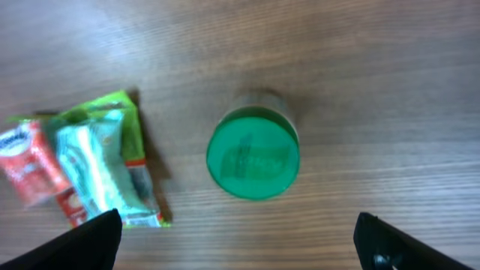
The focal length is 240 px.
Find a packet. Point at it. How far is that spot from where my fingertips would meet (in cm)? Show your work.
Where the fingertips would meet: pixel (237, 223), depth ≈ 9.5 cm
Packet: pixel (28, 162), depth ≈ 23.1 cm
Ahead = object depth - fingertip depth = 23.1 - 9.5 = 13.6 cm
Right of the fingertips ≈ -20.0 cm
Down from the fingertips ≈ -0.8 cm
Straight-line distance = √(ahead² + right² + down²) = √(13.6² + (-20.0)² + (-0.8)²) = 24.2 cm
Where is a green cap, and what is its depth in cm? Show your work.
Location: (252, 152)
Opposite edges: (253, 107), (253, 199)
Size in the image = 199 - 107 = 92 px
Physical size ≈ 6.6 cm
Distance from the camera = focal length · physical size / size in the image = 240 · 6.6 / 92 = 17.2 cm
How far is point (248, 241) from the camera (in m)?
0.306
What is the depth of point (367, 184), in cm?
25.3
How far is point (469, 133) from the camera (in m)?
0.220
